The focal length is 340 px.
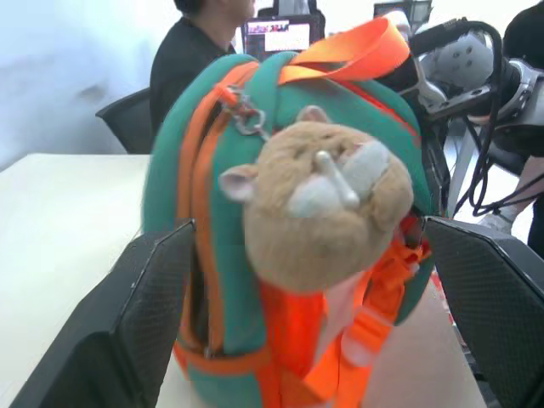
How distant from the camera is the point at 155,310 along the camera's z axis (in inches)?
2.77

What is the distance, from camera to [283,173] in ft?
0.39

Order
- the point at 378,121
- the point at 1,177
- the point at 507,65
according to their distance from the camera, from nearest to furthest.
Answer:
the point at 378,121 → the point at 507,65 → the point at 1,177

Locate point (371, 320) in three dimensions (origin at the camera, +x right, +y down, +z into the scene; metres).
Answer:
(0.072, 0.083, 0.239)

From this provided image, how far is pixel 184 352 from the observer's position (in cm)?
17.9

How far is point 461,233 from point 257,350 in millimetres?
123

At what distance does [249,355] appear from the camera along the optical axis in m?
0.17

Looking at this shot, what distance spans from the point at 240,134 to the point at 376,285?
14.5 cm

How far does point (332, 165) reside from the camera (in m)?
0.12

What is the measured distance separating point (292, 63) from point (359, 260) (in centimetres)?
12.6

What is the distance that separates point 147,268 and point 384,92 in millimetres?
181

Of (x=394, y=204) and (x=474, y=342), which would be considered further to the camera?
(x=394, y=204)

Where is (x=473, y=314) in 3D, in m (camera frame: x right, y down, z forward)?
(0.047, 0.026, 0.078)

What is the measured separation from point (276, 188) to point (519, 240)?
0.07m

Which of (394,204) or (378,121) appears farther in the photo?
(378,121)

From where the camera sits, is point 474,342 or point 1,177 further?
point 1,177

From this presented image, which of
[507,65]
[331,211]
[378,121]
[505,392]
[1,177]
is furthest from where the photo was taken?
[1,177]

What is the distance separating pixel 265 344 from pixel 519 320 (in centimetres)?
12.9

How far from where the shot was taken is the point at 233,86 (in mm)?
172

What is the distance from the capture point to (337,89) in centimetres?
18.1

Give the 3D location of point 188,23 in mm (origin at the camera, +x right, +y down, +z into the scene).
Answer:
(-226, -493, 897)

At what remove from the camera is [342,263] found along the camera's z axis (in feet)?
0.38

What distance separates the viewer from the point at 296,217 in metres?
0.11
